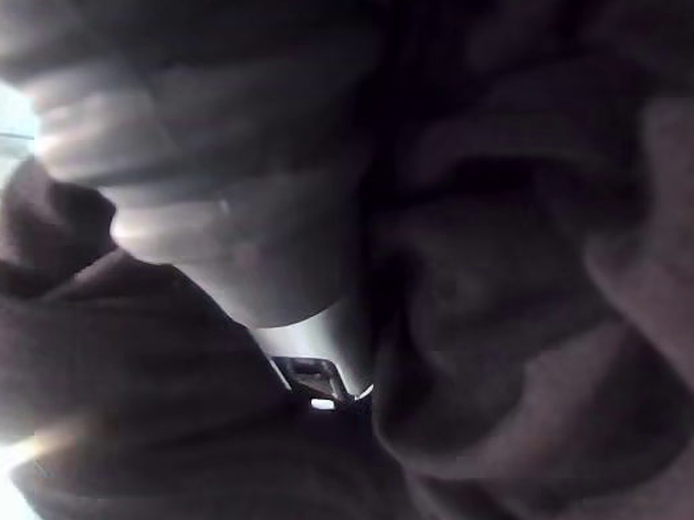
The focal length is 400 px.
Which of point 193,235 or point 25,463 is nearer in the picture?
point 193,235

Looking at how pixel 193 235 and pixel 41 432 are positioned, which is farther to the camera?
pixel 41 432

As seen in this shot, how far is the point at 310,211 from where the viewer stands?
0.209ft

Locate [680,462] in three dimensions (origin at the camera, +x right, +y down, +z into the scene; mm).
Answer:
(51, 31, 59)

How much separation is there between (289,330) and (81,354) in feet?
0.140

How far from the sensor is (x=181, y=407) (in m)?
0.089

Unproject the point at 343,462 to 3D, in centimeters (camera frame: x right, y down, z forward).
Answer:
(-0.1, 4.8, 9.6)

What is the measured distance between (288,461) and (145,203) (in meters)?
0.067

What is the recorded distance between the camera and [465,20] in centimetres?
6.2

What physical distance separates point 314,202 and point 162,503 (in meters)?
0.077

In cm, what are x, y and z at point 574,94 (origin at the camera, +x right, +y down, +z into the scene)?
(3.4, -2.5, 5.9)

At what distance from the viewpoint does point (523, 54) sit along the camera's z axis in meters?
0.061

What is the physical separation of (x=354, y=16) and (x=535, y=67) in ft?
0.094

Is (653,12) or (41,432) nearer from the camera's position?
(653,12)

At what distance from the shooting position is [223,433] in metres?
0.094

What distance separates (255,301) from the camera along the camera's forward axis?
0.070m

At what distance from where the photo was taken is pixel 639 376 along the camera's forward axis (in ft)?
0.198

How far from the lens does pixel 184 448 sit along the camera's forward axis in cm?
9.1

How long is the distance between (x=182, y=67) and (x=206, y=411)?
0.072m

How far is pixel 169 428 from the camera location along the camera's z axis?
8.9 centimetres

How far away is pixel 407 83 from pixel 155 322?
0.068m
